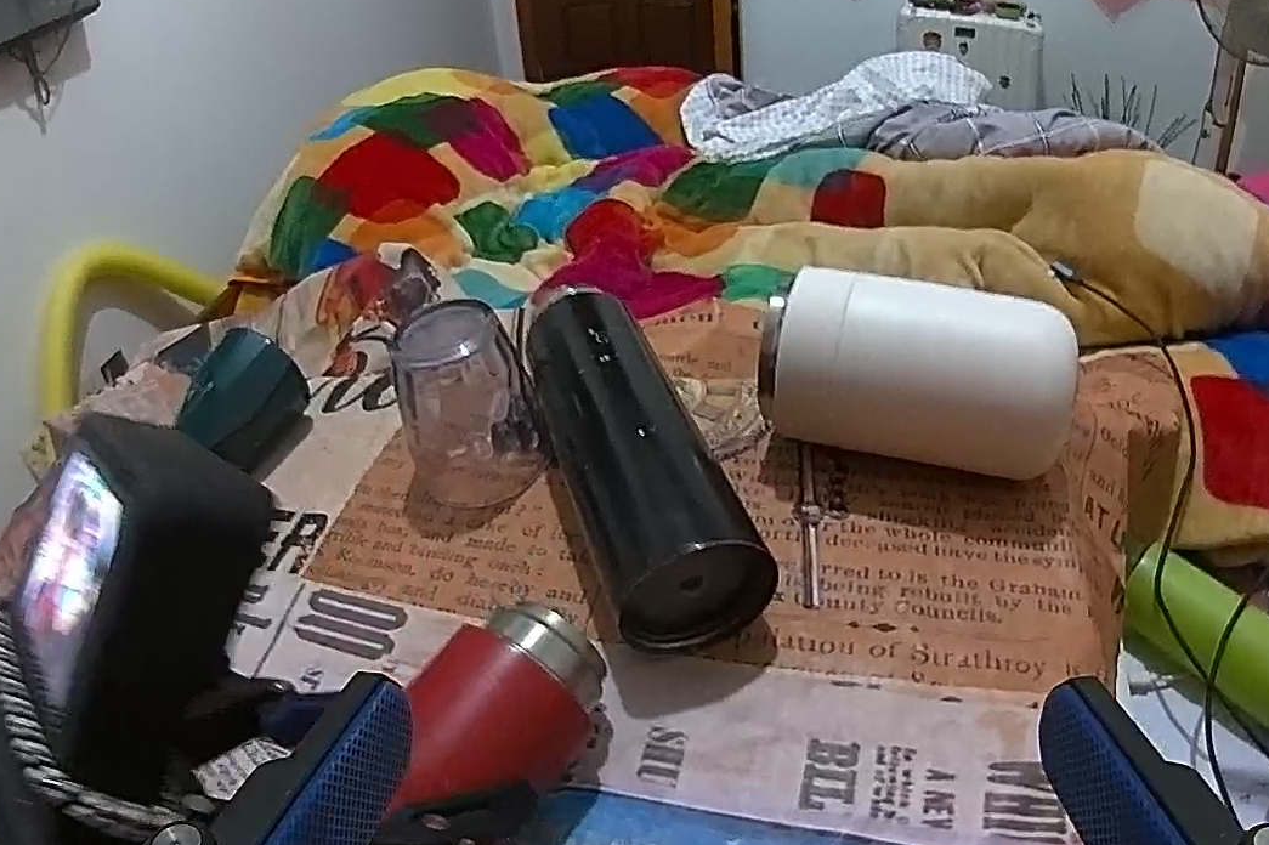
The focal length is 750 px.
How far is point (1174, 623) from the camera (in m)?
0.43
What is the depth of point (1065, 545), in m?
0.31
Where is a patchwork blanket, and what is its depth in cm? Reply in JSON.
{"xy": [525, 157], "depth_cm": 92.3}
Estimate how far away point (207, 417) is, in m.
0.35
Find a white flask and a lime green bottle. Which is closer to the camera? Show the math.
White flask: at (925, 390), depth: about 30.9 cm
Lime green bottle: at (1264, 664), depth: about 38.0 cm
Depths: 30.9 < 38.0
Answer: white flask
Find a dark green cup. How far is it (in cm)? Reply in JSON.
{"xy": [245, 400], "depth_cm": 37.2}
